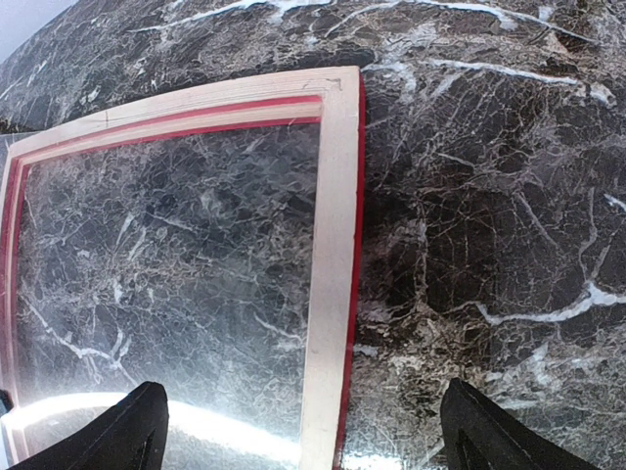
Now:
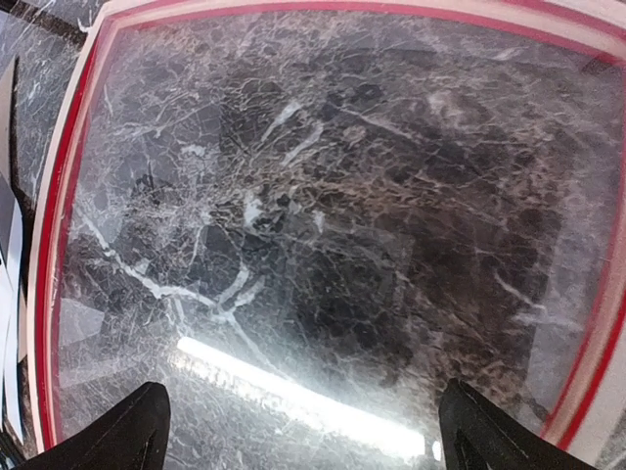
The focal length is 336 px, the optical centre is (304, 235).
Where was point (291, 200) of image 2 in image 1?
[136, 283]
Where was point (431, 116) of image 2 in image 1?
[203, 211]
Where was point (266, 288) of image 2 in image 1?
[133, 342]
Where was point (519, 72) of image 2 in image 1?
[261, 158]
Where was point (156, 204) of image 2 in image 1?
[69, 293]
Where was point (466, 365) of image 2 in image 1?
[253, 383]
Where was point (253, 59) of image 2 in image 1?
[107, 183]
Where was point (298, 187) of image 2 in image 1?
[138, 274]
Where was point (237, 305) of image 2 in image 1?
[121, 356]
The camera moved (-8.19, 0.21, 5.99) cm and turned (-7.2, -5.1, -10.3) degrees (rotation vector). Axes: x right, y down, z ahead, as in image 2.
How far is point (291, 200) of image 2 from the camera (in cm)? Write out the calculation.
Match in image 1: (136, 283)
Lens distortion: too large to triangulate
Depth by eye ≈ 13.5 cm
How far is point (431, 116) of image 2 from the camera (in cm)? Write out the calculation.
Match in image 1: (203, 211)
Lens distortion: too large to triangulate
Depth by eye ≈ 11.5 cm
